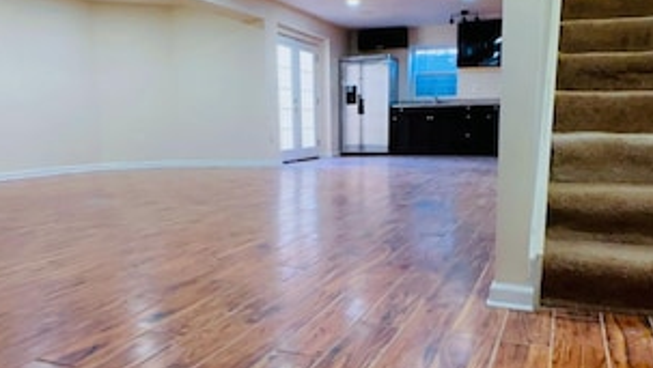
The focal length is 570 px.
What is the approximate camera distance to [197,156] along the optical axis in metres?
8.02

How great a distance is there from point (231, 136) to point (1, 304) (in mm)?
6031

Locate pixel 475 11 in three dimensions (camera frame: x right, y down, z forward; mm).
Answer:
(2262, -2587, 8707)

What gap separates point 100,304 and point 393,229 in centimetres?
180

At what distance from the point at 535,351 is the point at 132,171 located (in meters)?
6.94

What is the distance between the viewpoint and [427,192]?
4.98 metres

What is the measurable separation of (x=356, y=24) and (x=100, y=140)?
182 inches

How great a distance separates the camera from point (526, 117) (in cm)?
185

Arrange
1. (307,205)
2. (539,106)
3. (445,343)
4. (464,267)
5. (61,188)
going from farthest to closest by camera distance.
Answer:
(61,188) > (307,205) > (464,267) > (539,106) > (445,343)

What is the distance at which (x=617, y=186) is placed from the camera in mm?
2128

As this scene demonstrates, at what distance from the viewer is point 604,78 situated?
103 inches

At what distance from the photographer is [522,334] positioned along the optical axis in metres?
1.64

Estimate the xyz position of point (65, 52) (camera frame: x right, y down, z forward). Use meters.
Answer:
(-3.24, -1.62, 7.20)

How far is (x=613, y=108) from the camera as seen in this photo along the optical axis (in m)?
2.41

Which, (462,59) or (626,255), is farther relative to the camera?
(462,59)

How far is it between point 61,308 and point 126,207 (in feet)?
8.35

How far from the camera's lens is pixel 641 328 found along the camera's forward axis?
66.2 inches

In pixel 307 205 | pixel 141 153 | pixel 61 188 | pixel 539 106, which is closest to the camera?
pixel 539 106

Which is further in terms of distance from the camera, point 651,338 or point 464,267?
point 464,267

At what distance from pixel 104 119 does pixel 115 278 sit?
597 centimetres

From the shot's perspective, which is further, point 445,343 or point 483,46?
point 483,46

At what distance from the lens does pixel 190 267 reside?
2486 mm

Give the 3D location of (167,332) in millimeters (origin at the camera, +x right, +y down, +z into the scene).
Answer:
(-483, 455, 1698)
